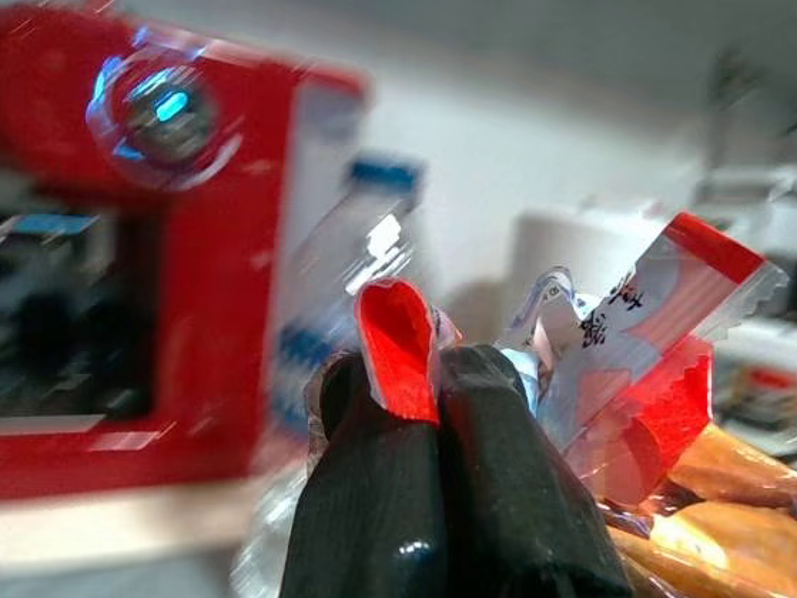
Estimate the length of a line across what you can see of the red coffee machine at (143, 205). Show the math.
Actual size ≈ 26.5 cm
Opposite edges: (139, 484), (146, 21)
Size in pixels = √((146 - 139)² + (484 - 21)²) = 463 px
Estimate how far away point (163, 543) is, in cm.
31.7
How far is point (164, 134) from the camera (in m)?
0.311
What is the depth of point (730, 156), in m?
0.888
